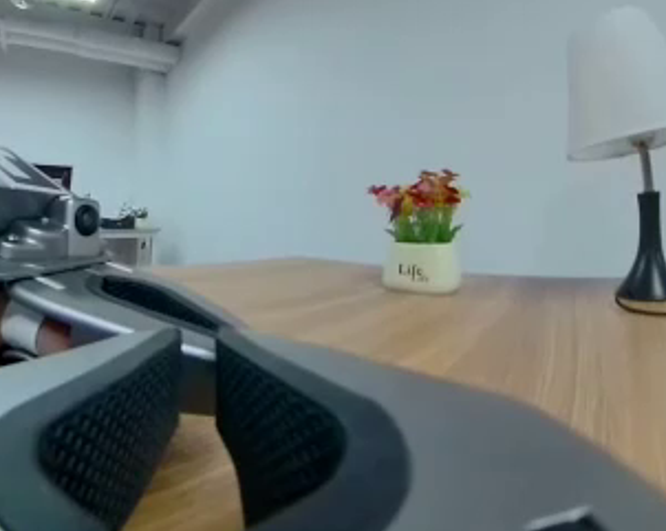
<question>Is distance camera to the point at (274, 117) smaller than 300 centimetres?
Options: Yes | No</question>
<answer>Yes</answer>
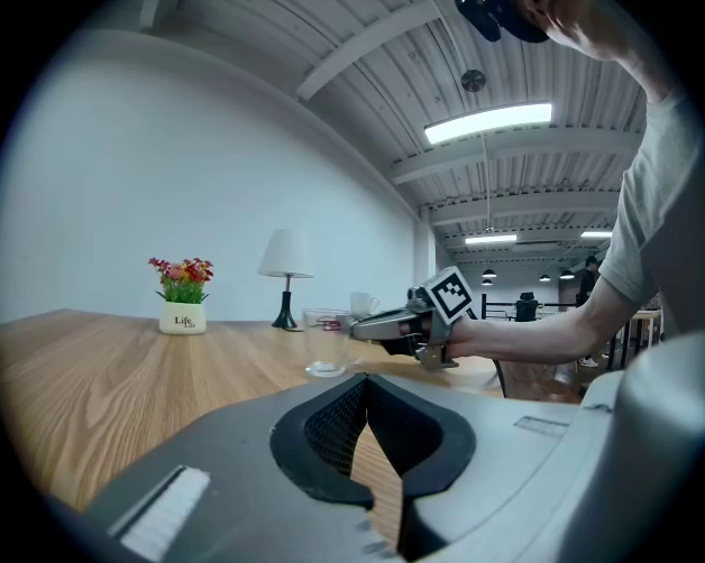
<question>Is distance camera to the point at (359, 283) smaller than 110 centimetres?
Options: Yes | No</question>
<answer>No</answer>
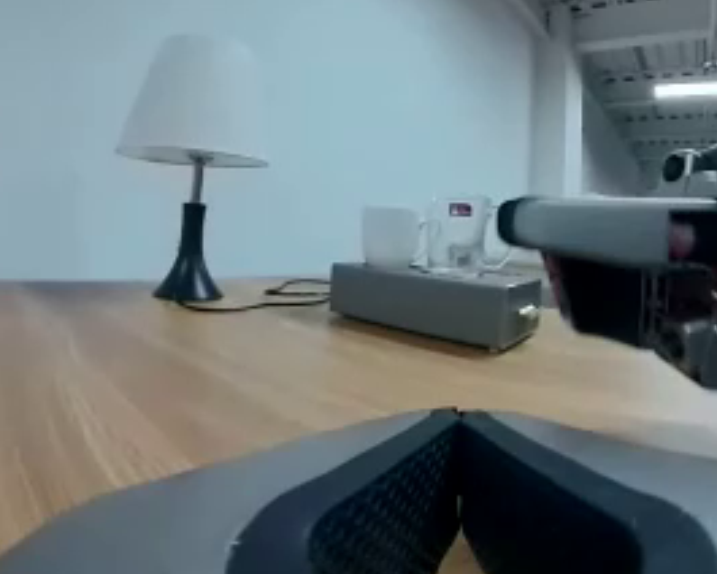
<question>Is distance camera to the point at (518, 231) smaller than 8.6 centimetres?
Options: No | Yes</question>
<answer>No</answer>
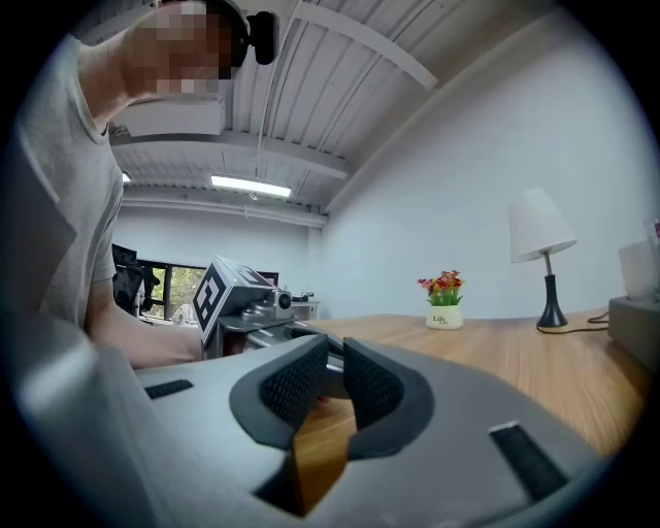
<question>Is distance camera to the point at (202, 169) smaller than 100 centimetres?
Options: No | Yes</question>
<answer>No</answer>
